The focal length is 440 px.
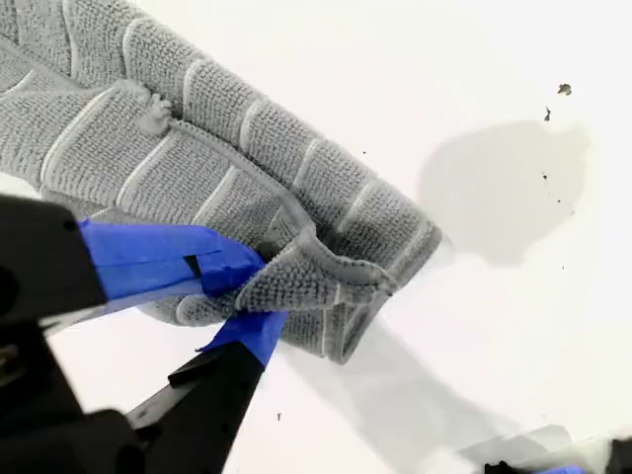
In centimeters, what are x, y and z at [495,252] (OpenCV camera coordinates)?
(6.3, 0.6, 16.1)

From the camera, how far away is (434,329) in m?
0.18

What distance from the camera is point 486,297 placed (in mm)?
167

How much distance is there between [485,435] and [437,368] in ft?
0.12

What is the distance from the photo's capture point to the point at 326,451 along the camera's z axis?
0.707 feet

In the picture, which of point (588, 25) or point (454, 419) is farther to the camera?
point (454, 419)

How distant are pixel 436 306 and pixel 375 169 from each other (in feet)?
0.19

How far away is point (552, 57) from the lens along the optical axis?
13.8cm

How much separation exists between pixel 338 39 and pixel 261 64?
29mm

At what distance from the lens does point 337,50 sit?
0.509 feet

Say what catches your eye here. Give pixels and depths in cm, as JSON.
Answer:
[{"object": "towel", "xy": [198, 148], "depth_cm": 15.0}]

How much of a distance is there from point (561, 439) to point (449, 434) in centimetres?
4.3

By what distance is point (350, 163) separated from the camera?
5.78 inches

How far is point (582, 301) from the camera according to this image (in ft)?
0.52

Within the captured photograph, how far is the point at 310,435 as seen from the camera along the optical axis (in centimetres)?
21.5

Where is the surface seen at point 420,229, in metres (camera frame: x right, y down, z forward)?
(0.034, -0.002, 0.149)
